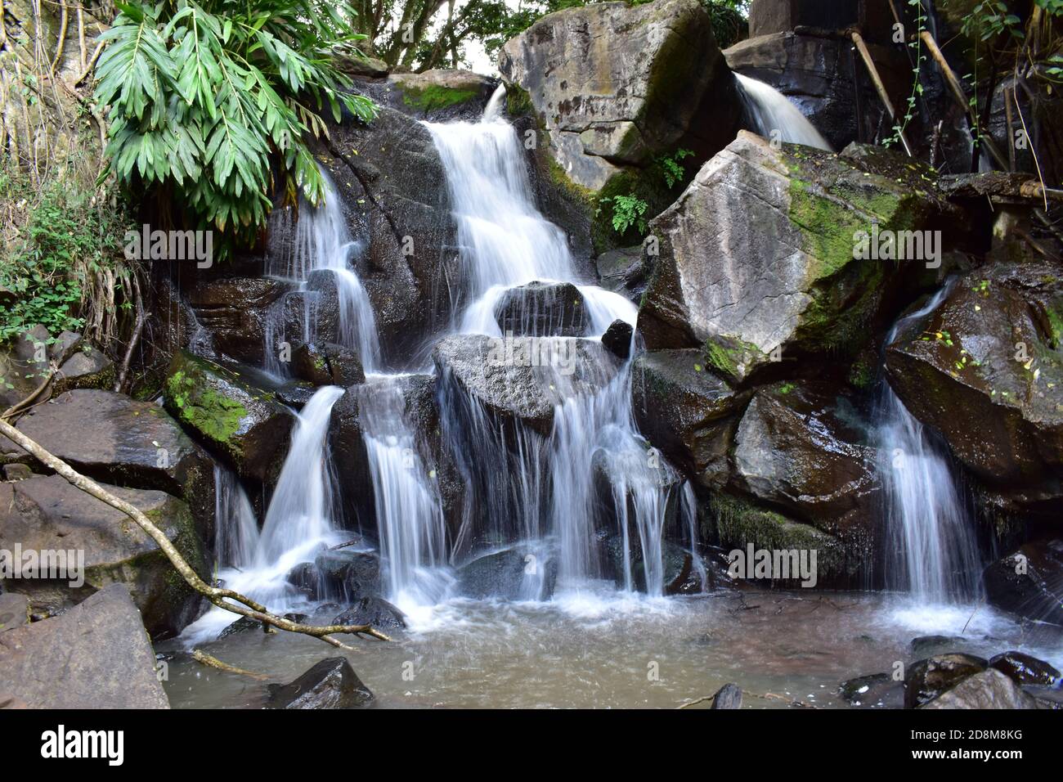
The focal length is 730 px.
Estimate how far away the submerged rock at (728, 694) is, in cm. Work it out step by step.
Endpoints: (712, 696), (742, 696)
Actual span ≈ 16.1 cm
Span in the image = 742 - 712 = 30 px
Distance = focal length · actual span / span in the image = 730 · 16.1 / 30 = 391.8 cm
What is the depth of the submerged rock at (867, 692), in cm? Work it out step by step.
Endpoints: (839, 690), (903, 690)
Actual span ≈ 37.1 cm
Span in the image = 903 - 839 = 64 px
Distance = focal length · actual span / span in the image = 730 · 37.1 / 64 = 423.2 cm
